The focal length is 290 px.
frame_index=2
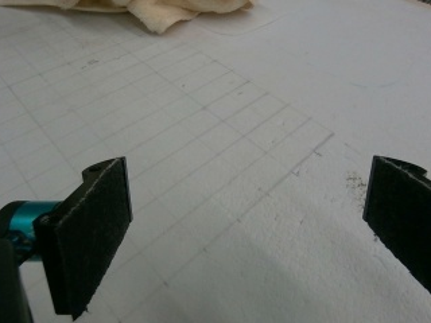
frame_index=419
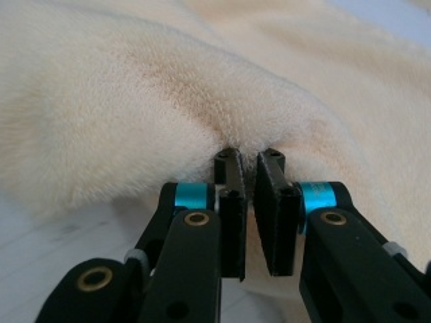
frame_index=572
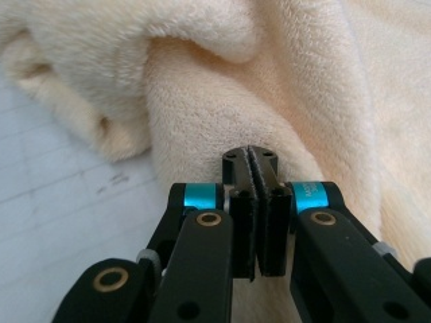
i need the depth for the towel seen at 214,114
Around 11.6 centimeters.
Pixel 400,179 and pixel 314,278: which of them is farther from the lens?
Pixel 400,179.
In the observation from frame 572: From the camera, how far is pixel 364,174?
Around 9.8 centimeters.
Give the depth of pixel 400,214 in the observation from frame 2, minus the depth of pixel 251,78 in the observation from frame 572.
-5.1 centimeters.
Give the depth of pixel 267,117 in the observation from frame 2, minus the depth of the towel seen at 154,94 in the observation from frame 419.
6.5 centimeters.
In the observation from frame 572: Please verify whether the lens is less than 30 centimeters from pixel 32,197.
Yes.
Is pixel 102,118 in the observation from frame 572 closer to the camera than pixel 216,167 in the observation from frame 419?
No.
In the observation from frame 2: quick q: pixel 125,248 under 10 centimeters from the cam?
No.
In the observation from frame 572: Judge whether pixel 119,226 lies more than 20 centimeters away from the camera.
No.
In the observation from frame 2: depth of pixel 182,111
Around 20.6 centimeters.
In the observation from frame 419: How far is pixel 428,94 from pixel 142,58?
Around 20.0 centimeters.
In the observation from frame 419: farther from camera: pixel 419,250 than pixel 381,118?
No.
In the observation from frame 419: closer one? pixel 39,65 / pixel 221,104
Pixel 221,104.
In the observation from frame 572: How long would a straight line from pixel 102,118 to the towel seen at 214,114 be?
Around 6.3 centimeters.
